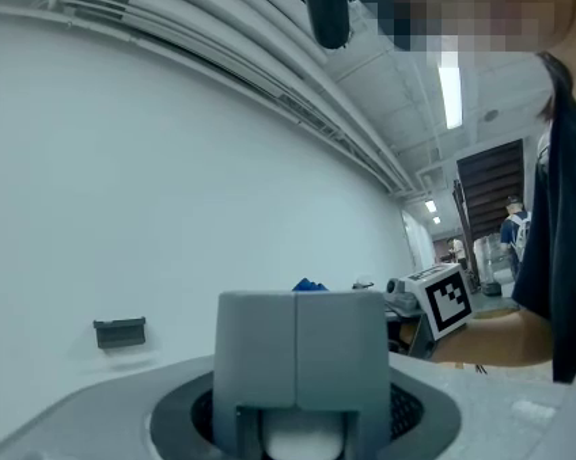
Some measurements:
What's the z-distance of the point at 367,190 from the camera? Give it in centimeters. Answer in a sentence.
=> The camera is separated from the point at 367,190 by 273.7 cm.
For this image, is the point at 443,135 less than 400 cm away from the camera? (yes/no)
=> yes
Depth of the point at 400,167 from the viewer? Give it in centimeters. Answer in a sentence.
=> Measured from the camera, the point at 400,167 is 260.1 cm away.
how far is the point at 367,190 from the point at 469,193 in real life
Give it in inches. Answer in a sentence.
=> distance from the point at 469,193 to the point at 367,190 is roughly 86.4 in
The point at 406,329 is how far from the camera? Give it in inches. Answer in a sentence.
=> From the viewpoint of this photo, the point at 406,329 is 7.3 in away.
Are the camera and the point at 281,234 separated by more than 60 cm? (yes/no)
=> yes
